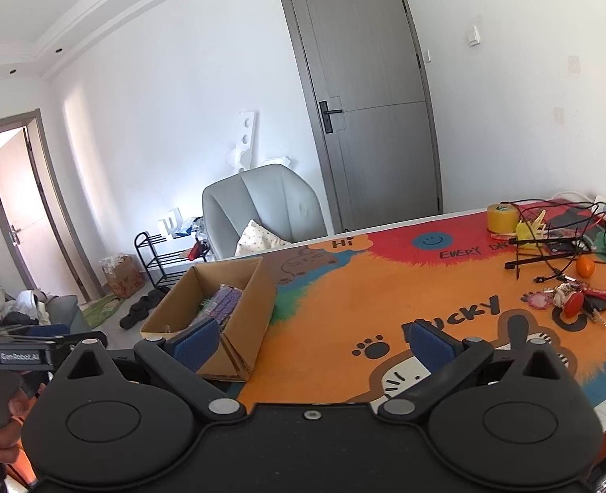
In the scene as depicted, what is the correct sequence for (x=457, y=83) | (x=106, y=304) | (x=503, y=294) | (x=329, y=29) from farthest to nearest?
(x=106, y=304) → (x=329, y=29) → (x=457, y=83) → (x=503, y=294)

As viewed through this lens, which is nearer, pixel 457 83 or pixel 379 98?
pixel 457 83

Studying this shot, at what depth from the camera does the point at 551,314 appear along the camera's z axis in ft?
1.101

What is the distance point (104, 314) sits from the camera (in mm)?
2177

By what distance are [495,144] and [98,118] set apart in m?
2.896

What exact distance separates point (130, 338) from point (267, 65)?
7.010ft

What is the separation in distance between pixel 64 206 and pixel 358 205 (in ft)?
8.853

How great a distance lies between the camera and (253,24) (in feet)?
5.509

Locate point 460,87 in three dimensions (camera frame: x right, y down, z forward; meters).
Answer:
(0.853, -0.871, 1.297)

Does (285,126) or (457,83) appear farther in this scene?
(285,126)

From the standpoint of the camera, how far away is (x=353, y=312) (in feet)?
1.610

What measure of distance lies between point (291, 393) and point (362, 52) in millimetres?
2103

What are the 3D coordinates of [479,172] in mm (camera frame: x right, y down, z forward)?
(942, -399, 1363)

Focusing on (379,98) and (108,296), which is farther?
(108,296)

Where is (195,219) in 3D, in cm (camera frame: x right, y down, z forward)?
(-80.8, -20.5, 215.3)

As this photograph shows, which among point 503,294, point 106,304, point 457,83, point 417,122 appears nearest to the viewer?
point 503,294

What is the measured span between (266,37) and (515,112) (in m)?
1.674

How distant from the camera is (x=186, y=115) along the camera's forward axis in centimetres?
198.3

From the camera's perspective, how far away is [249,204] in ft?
3.877

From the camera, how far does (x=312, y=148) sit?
2047 millimetres

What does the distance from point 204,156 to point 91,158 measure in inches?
47.47

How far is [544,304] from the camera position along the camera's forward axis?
35.7cm

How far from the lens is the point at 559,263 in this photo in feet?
1.388
